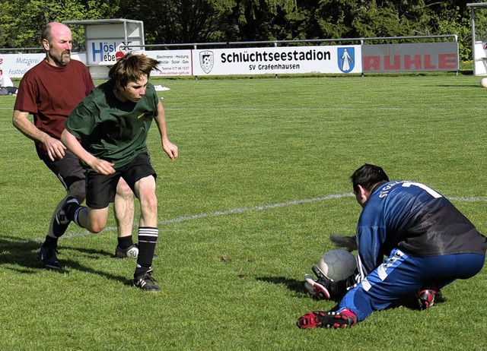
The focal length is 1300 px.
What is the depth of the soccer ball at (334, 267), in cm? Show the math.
Edges: (317, 265), (356, 265)
Actual span ≈ 27.6 cm
Span in the image = 356 − 317 = 39 px
Depth = focal length × actual span ÷ span in the image = 1300 × 27.6 ÷ 39 = 920.0 cm
